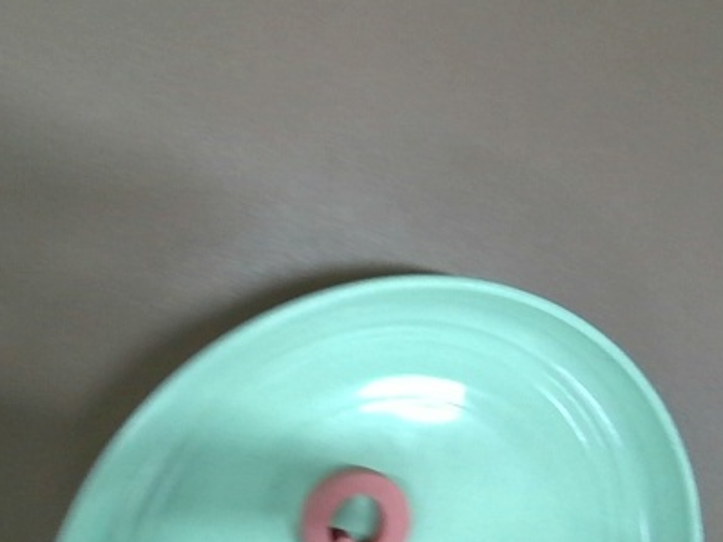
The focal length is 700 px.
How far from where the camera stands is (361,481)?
199 mm

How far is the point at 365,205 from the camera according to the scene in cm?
20.6

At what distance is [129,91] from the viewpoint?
0.189 m

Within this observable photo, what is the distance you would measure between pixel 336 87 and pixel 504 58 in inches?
2.11

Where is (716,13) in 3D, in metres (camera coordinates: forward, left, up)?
(0.236, -0.120, 0.087)

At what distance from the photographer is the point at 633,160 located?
230 mm

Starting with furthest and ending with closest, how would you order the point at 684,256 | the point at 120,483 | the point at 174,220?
the point at 684,256, the point at 174,220, the point at 120,483

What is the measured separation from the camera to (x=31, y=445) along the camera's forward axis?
7.26 inches

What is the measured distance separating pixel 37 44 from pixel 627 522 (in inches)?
8.65

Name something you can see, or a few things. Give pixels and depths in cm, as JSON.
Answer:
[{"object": "pale green plate", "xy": [548, 425], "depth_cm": 21.6}]

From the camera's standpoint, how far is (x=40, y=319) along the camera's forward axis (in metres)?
0.184

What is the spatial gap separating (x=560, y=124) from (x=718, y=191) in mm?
66

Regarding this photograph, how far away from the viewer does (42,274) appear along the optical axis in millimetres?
184

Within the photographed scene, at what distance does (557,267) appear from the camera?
0.224 m

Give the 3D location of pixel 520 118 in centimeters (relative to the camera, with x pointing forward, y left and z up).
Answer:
(21.8, -4.9, 4.7)

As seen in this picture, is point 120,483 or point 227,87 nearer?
point 120,483

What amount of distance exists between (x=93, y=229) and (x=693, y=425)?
0.207 m

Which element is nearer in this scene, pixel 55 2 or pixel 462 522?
pixel 55 2
